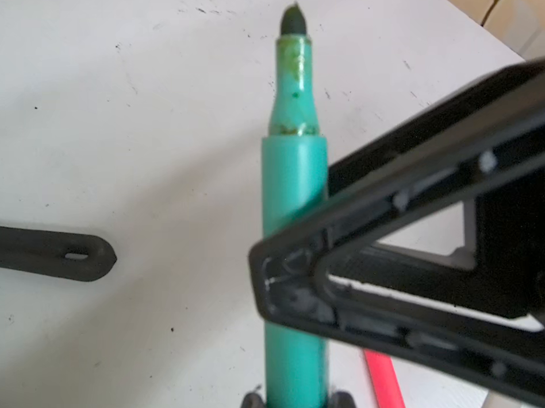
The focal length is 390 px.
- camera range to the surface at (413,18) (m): 0.47
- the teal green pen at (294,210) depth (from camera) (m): 0.08
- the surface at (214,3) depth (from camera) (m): 0.40
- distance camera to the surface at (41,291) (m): 0.23
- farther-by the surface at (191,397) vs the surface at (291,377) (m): 0.14
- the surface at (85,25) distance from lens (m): 0.35
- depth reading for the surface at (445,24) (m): 0.47
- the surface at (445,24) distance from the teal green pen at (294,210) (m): 0.50
